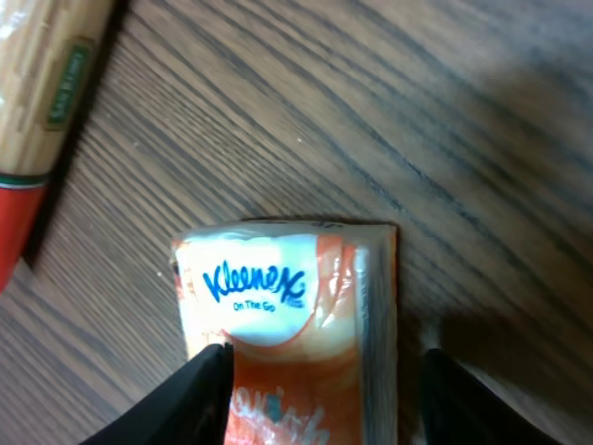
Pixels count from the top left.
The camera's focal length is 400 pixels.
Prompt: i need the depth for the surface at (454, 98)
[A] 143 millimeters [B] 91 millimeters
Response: B

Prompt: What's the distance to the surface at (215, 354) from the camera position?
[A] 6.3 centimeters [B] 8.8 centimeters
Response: B

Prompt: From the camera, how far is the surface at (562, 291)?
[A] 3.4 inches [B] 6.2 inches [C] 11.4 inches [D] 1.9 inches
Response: A

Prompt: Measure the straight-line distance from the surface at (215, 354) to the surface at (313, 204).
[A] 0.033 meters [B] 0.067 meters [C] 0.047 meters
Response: C

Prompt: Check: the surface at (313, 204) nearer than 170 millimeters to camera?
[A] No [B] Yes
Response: B

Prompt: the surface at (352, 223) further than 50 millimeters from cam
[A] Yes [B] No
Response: A

